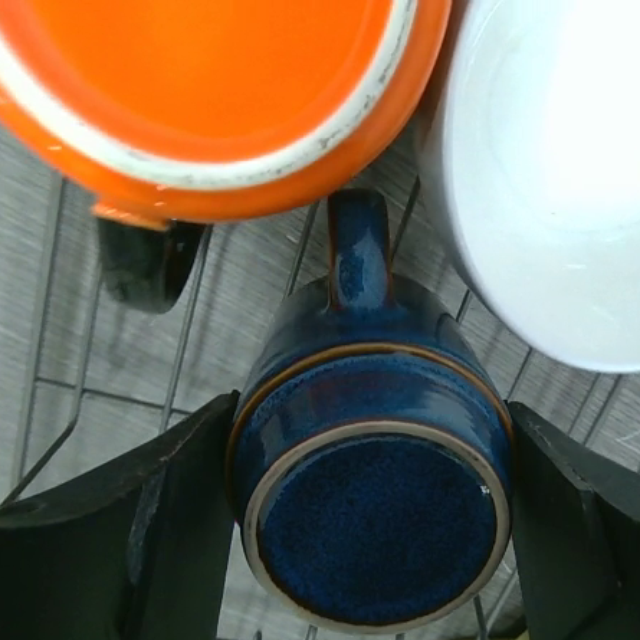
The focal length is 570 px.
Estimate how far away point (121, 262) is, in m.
0.113
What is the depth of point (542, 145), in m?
0.111
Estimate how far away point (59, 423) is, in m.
0.223
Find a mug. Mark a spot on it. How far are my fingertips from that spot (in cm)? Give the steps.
Where the fingertips would meet: at (375, 412), depth ≈ 14.9 cm
Mug: at (370, 446), depth ≈ 10.3 cm
Ahead = object depth - fingertip depth = 10.3 - 14.9 = -4.6 cm
Right of the fingertips ≈ 0.0 cm
Down from the fingertips ≈ 0.1 cm
Total distance = √(ahead² + right² + down²) = √((-4.6)² + 0.0² + 0.1²) = 4.6 cm
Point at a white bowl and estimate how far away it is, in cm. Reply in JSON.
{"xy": [632, 158], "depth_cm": 11.7}
